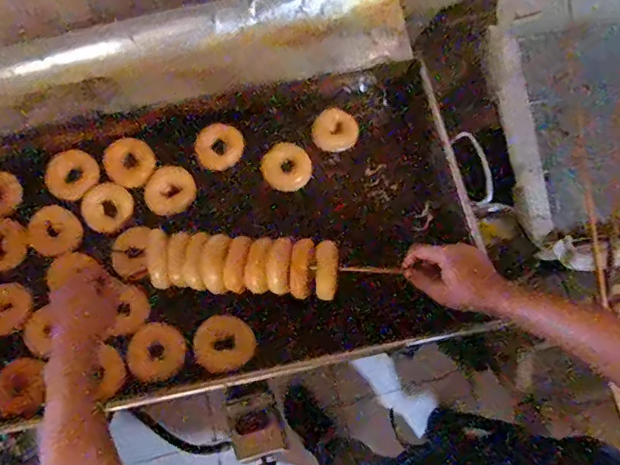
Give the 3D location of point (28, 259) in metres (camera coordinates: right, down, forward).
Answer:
(-0.486, 0.046, 0.820)

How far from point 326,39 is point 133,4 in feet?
1.071

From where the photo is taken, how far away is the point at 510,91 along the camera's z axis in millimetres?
846

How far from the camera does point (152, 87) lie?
87.0 cm

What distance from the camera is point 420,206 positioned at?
33.09 inches

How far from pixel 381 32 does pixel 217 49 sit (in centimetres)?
28.8

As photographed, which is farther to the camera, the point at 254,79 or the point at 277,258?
the point at 254,79

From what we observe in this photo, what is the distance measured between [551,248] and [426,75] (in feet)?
1.151

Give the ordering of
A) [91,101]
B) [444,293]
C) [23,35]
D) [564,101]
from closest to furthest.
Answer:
1. [444,293]
2. [23,35]
3. [91,101]
4. [564,101]

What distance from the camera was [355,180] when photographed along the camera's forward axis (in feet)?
2.919

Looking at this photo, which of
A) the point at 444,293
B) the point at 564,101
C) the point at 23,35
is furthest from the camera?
the point at 564,101

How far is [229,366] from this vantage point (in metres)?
0.795

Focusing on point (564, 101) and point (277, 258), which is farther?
point (564, 101)

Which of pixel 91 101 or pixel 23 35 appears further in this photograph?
pixel 91 101

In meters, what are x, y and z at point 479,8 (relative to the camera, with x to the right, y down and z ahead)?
(0.296, -0.392, 0.869)

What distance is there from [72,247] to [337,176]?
48.9cm

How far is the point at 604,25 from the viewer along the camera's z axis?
2.977 ft

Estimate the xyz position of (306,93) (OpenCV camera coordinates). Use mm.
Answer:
(-7, -255, 890)

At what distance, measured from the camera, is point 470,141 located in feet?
2.625

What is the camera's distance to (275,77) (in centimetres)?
88.6

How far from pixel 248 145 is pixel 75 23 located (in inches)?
13.50

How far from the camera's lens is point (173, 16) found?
2.668ft

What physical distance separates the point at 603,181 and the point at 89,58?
0.950 m
